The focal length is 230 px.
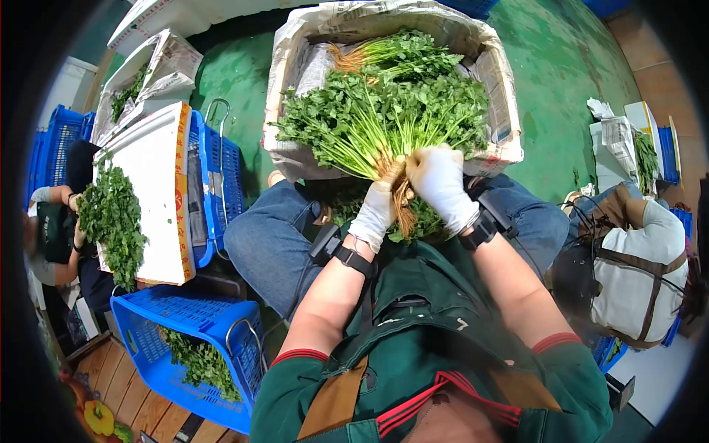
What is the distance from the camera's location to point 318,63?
1.577 ft

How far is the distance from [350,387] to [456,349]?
113mm

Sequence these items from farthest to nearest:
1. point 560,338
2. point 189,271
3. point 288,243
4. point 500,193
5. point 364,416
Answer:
point 500,193 > point 189,271 > point 288,243 > point 560,338 > point 364,416

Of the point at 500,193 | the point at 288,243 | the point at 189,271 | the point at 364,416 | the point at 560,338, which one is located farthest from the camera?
the point at 500,193

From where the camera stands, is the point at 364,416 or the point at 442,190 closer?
the point at 364,416

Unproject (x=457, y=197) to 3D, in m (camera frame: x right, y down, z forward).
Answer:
(0.121, -0.043, 0.294)

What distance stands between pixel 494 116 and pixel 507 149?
0.143 metres

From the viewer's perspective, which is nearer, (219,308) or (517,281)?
(517,281)

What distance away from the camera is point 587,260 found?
0.412 meters

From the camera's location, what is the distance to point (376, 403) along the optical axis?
148mm

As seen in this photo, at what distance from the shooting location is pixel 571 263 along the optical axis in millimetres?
469

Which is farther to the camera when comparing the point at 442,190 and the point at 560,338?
the point at 442,190

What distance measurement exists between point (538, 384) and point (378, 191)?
338 mm

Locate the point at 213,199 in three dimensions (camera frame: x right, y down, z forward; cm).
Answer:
(-38.2, -7.2, 46.1)

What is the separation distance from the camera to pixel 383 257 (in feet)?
1.684

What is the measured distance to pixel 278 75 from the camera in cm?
39.9

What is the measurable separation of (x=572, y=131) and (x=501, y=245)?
1.013 m

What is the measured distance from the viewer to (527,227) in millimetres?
391

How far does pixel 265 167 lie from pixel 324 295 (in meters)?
0.614

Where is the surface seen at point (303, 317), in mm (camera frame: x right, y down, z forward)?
(-95, 130, 304)

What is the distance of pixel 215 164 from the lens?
0.524m

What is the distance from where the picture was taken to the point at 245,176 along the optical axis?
743 mm

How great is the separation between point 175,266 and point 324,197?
503 millimetres
